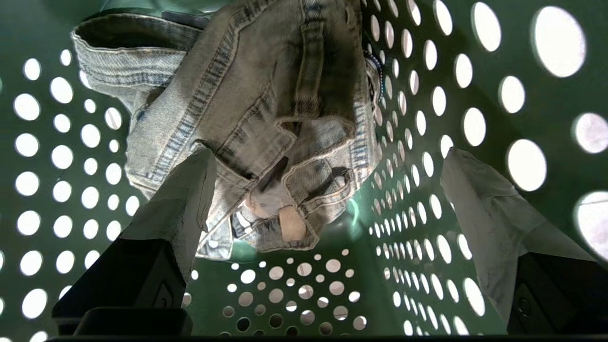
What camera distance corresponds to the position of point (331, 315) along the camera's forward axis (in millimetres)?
375

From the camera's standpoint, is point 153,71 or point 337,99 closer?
point 337,99

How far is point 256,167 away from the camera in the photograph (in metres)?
0.244

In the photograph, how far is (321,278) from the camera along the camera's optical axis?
0.411 meters

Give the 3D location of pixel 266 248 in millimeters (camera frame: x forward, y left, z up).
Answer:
(365, 44, -93)

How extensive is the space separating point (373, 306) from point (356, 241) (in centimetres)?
8.9

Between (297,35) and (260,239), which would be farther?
(260,239)

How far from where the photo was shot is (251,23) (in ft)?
0.648

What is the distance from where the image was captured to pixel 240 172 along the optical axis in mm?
249

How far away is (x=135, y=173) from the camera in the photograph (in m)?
0.257

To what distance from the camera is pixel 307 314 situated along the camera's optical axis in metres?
0.380

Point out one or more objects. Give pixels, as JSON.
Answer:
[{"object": "clothes", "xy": [247, 119]}, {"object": "basket", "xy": [428, 266]}]

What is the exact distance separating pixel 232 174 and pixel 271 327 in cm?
22.0

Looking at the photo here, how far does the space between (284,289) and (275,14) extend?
1.087 feet

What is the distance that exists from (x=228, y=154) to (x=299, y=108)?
86mm

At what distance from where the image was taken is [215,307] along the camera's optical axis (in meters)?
0.376

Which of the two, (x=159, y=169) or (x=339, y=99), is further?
(x=159, y=169)

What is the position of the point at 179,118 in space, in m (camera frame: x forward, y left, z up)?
(0.230, 0.093, 0.039)
